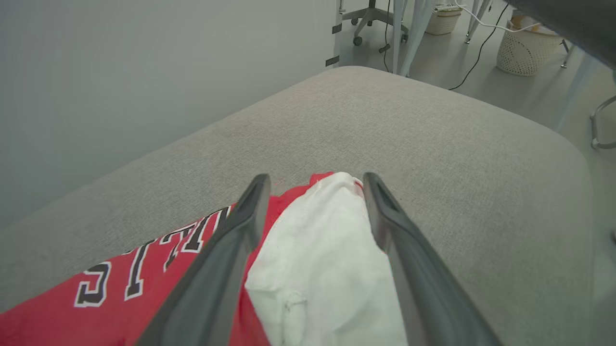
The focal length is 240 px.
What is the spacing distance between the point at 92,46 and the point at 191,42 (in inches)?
6.13

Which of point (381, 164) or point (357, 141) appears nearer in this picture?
point (381, 164)

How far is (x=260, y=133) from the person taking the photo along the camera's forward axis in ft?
1.14

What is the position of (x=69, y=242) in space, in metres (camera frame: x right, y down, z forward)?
(-0.203, 0.066, 0.190)

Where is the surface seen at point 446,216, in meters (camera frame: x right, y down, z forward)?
(0.140, 0.052, 0.234)

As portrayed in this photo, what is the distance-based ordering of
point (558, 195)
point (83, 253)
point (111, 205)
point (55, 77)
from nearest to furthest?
point (83, 253)
point (111, 205)
point (558, 195)
point (55, 77)

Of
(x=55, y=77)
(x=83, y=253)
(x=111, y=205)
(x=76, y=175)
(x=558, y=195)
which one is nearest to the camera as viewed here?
(x=83, y=253)

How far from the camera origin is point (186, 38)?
1.406 ft

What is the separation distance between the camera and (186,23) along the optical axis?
0.42 m

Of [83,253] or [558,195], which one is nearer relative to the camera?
[83,253]

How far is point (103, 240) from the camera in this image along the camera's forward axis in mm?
193

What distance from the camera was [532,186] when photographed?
27.1 cm

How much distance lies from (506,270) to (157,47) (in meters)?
0.57

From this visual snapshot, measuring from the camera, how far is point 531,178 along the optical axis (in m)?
0.28

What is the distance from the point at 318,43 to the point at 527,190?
60.1cm

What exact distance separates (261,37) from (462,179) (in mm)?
500

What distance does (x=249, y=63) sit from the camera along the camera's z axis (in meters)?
0.55

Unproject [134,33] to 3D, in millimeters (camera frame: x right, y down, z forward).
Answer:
(-282, -215, 371)

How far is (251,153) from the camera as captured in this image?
1.015 feet

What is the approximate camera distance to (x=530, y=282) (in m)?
0.19

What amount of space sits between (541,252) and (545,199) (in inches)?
3.29
